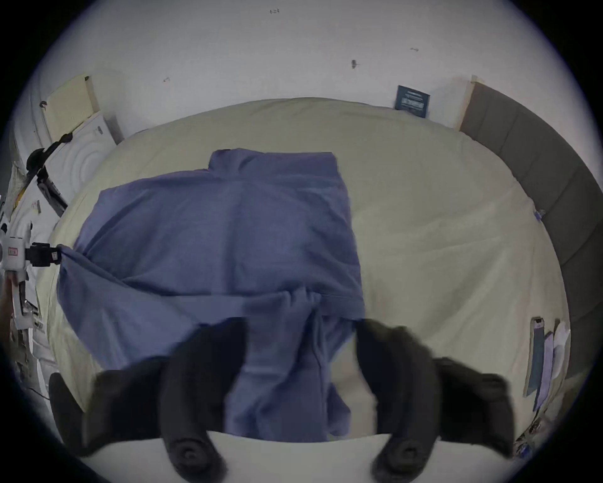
Who is nearer to the camera, the spot at pixel <223, 306> or the spot at pixel <414, 294>?
[A] the spot at pixel <223, 306> [B] the spot at pixel <414, 294>
B
Who is nearer to the camera, the spot at pixel <277, 318> or the spot at pixel <273, 207>?
[A] the spot at pixel <277, 318> [B] the spot at pixel <273, 207>
A
Who is nearer to the camera, the spot at pixel <295, 367> or the spot at pixel <193, 171>?
[A] the spot at pixel <295, 367> [B] the spot at pixel <193, 171>
A
Work out how far the spot at pixel <268, 102> is from the camera's viewpoint.
[A] 57 cm [B] 124 cm [C] 267 cm
A
Compute the norm of the vector from the spot at pixel <268, 102> to the spot at pixel <414, 294>.
[A] 79 cm [B] 47 cm
A
